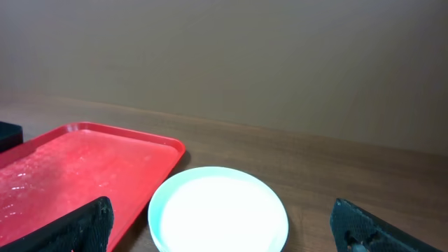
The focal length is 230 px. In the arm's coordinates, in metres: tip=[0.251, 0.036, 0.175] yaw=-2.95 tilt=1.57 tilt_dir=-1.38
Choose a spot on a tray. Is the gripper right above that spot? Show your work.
Tray: at (91, 160)
Going straight down, the gripper lands: below the image
Error right in the image ≈ -0.231 m
Error up in the image ≈ 0.281 m
Image right, in the arm's axes = (cos(yaw), sin(yaw)) = (cos(-2.95), sin(-2.95)) = (-0.982, -0.190)
Image up, in the arm's axes = (-sin(yaw), cos(yaw)) = (0.190, -0.982)
Move = error right × image right + error up × image up = -0.231 × (-0.982, -0.190) + 0.281 × (0.190, -0.982) = (0.280, -0.232) m
New position = tip + move = (0.251, 0.036) + (0.280, -0.232) = (0.531, -0.196) m
Distance to move = √(0.280² + (-0.232)²) = 0.364 m
Lined up (within 0.02 m)? 0.364 ≥ 0.02, so no
